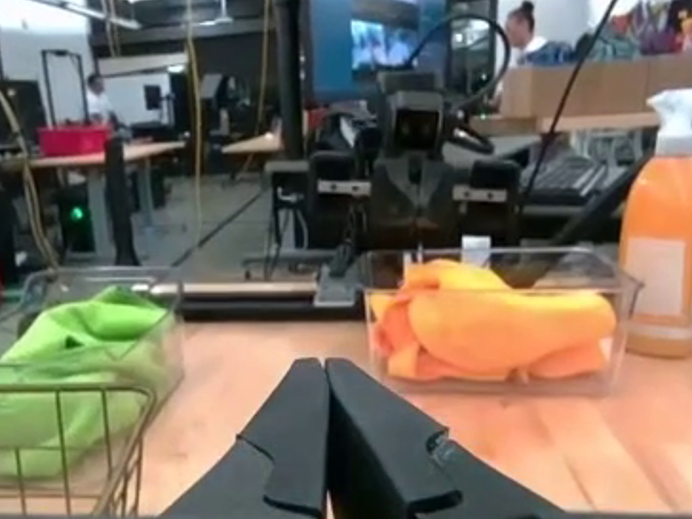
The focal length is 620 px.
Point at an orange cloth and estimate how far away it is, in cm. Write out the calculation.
Pixel: (464, 329)
Edge pixels: (371, 319), (614, 324)
Apparent size = √((614 - 371)² + (324 - 319)²) = 243 px
Actual size ≈ 21.3 cm
Depth = focal length · actual size / apparent size = 620 · 21.3 / 243 = 54.3 cm
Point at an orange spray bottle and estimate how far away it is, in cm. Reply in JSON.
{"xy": [672, 196], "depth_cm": 57.7}
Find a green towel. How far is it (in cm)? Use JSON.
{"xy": [90, 343], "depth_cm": 53.9}
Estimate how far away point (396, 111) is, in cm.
55.9
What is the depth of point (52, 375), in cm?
50.0
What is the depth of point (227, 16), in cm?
567.2
